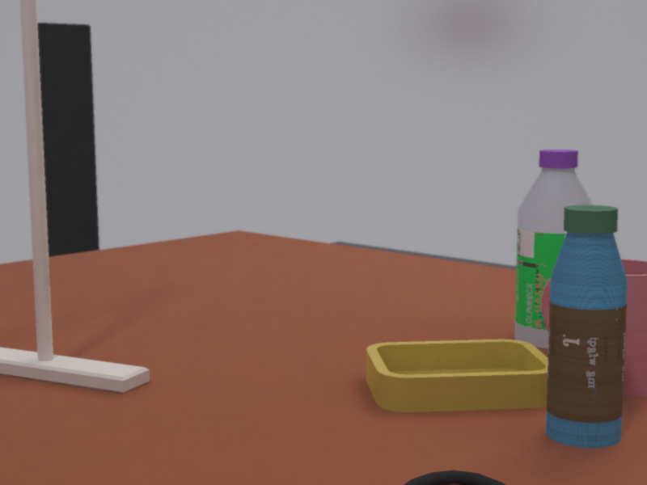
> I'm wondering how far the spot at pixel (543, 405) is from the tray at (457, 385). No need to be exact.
2 in
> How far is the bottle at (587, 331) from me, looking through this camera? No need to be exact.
23 in
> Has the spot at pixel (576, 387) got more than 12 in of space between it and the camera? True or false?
true
